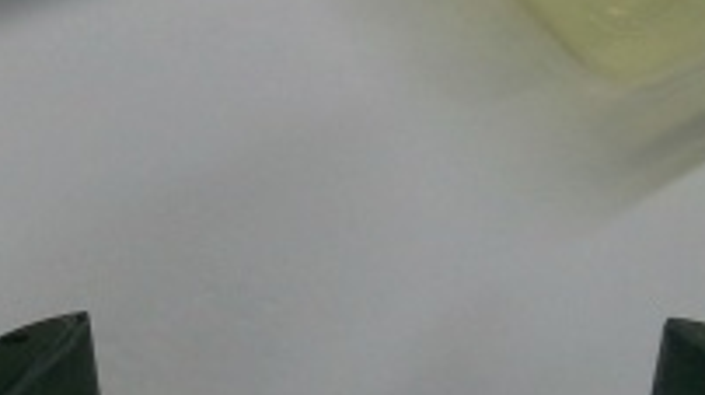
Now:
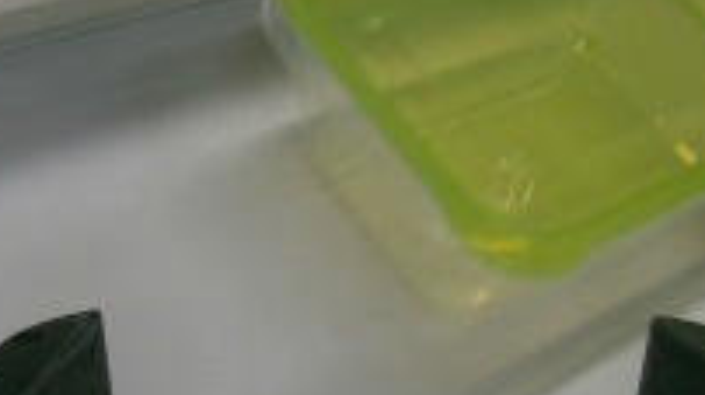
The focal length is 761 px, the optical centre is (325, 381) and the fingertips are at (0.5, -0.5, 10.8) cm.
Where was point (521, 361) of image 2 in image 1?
[695, 119]
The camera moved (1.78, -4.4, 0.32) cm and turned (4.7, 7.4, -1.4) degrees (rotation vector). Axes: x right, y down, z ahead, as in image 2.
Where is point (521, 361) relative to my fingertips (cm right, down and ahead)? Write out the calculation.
Same point in image 1: (695, 119)
Lens distortion: small
With the camera's turn undone = (695, 119) rotated by (-4.7, -7.4, 1.4) degrees = (578, 206)
Shift in y = 206 − 361 = -155 px
Pixels from centre = 206 − 381 = -175 px
Depth = (focal length × move down − pixels from centre × move ahead) / shift = (761 × (-4.4) − (-175) × 0.32) / (-155) = (-3348.4 − (-56)) / (-155) = -3292.4 / (-155) = 21.2 cm
Right of the camera = (x − centre x) × depth / focal length = (521 − 325) × 21.2 / 761 = 5.5 cm
Down from the camera = (y − centre y) × depth / focal length = (361 − 381) × 21.2 / 761 = -0.6 cm
Offset = (right, down, depth) − fingertips = (5.5, -0.6, 21.2) − (0.5, -0.5, 10.8) = (5.0, -0.1, 10.4) cm
Is that point where the fingertips would close? no
